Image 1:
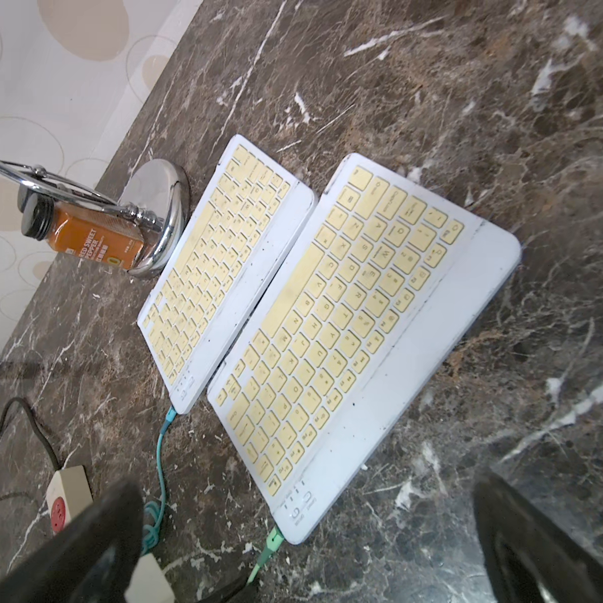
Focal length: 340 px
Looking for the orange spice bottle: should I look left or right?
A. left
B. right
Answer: A
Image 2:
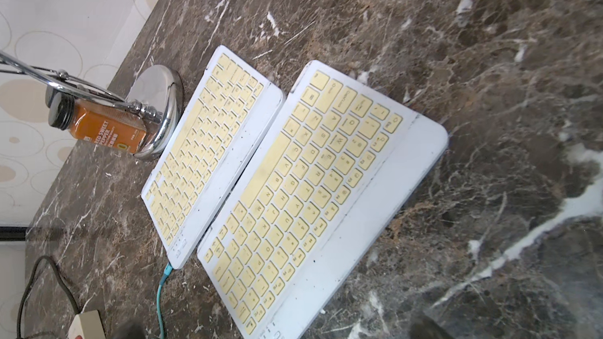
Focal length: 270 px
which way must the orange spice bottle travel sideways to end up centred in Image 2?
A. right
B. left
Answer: A
